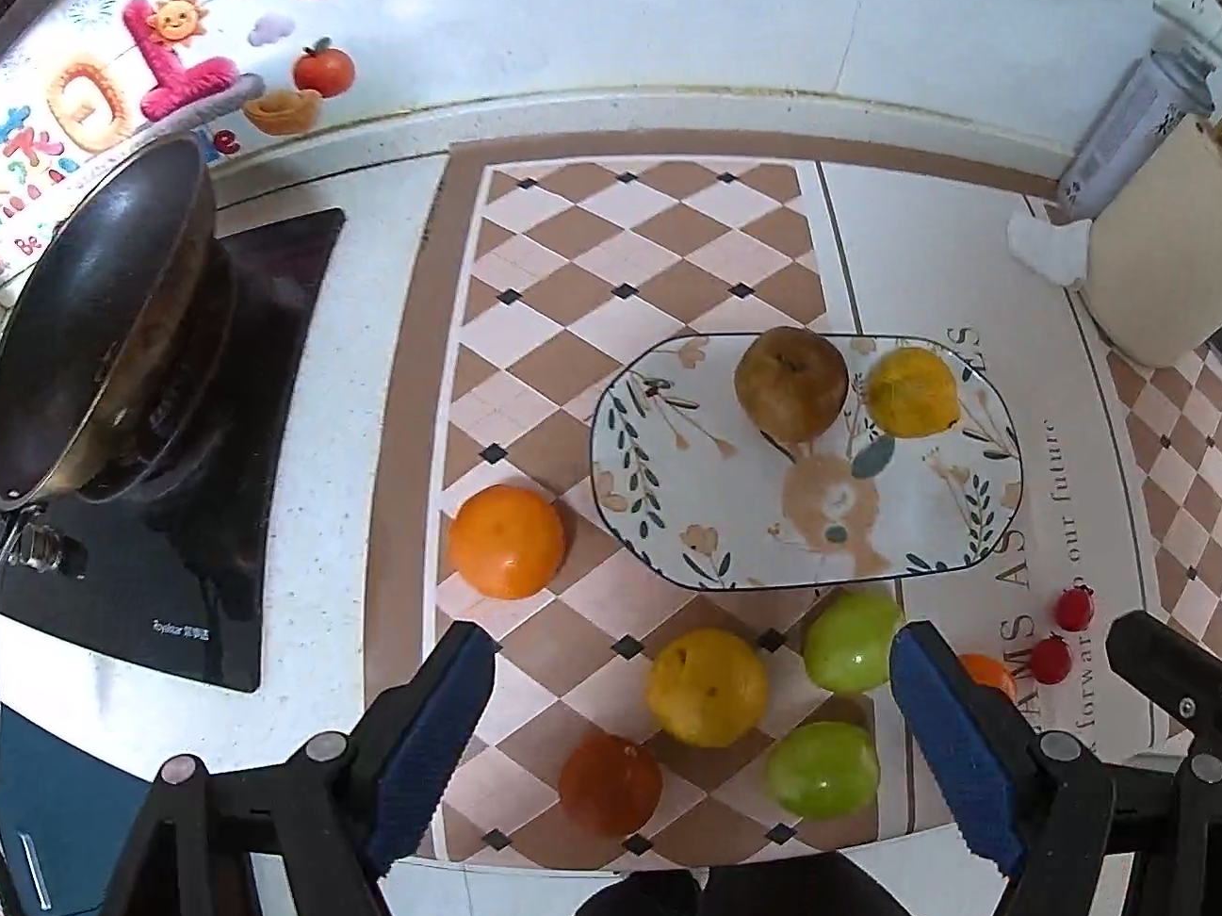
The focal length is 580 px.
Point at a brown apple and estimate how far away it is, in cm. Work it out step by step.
Position in the image: (791, 382)
Edges: (748, 348), (835, 420)
Size in pixels = sqrt((835 - 748)^2 + (420 - 348)^2) = 113 px
True size: about 6.4 cm
Depth = focal length * true size / size in pixels = 580 * 6.4 / 113 = 32.8 cm
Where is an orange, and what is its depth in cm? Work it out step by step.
Position in the image: (507, 542)
Edges: (465, 502), (551, 581)
Size in pixels = sqrt((551 - 465)^2 + (581 - 502)^2) = 117 px
True size: about 6.4 cm
Depth = focal length * true size / size in pixels = 580 * 6.4 / 117 = 31.7 cm
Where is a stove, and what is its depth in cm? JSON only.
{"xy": [243, 582], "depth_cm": 31.0}
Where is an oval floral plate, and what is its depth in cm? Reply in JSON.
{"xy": [733, 554], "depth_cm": 33.1}
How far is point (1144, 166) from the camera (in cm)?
32.5
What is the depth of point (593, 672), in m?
0.32
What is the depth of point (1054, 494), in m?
0.37
